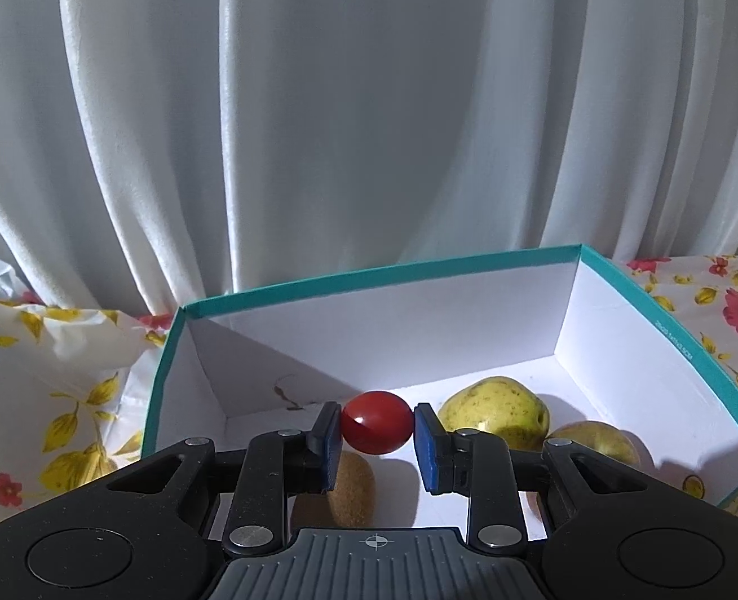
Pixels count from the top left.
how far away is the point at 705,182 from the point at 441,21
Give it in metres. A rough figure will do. Looks like 0.46 m.
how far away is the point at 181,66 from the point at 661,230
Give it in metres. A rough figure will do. Looks like 0.59 m.
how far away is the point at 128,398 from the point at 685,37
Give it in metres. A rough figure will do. Looks like 0.68 m.
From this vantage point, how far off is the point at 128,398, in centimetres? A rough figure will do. Estimated at 31 cm.
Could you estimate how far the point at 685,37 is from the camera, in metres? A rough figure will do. Close to 0.30 m.
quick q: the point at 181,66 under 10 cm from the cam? No.
